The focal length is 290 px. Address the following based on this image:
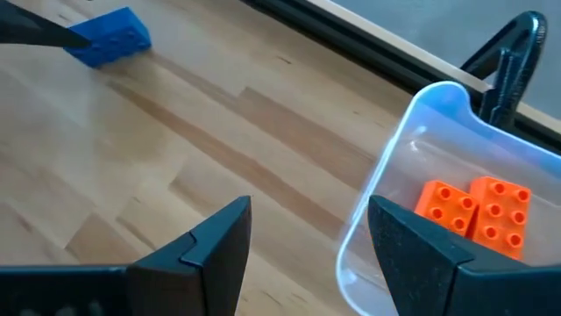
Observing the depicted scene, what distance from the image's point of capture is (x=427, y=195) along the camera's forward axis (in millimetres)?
214

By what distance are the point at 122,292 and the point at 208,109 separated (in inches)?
9.29

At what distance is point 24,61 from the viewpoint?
274 mm

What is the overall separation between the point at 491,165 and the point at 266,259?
0.656ft

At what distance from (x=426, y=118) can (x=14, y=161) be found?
35.8 centimetres

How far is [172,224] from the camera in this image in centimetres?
23.9

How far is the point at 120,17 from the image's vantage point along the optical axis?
24.2cm

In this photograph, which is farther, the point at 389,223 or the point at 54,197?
the point at 54,197

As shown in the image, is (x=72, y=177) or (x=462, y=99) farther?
(x=72, y=177)

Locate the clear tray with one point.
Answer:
(412, 140)

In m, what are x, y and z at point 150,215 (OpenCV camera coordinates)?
(-0.117, 0.048, 0.241)

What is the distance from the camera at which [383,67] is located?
0.809ft

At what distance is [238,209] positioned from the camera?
0.297 feet

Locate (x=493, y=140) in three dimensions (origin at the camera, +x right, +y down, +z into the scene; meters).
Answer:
(0.148, -0.013, 0.202)

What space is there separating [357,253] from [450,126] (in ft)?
0.402

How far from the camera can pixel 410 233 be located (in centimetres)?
7.5

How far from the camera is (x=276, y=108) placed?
25.5cm

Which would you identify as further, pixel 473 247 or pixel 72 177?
pixel 72 177
